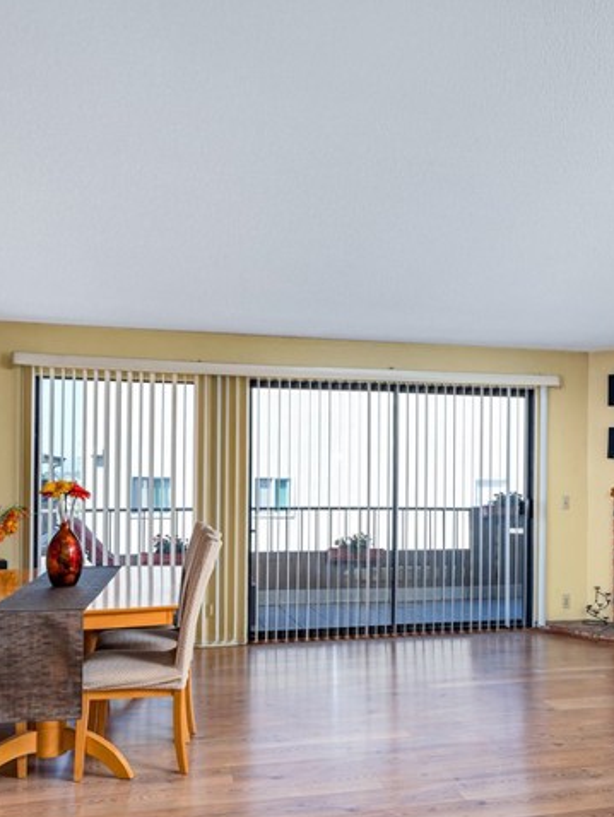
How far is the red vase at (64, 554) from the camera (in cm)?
364.6
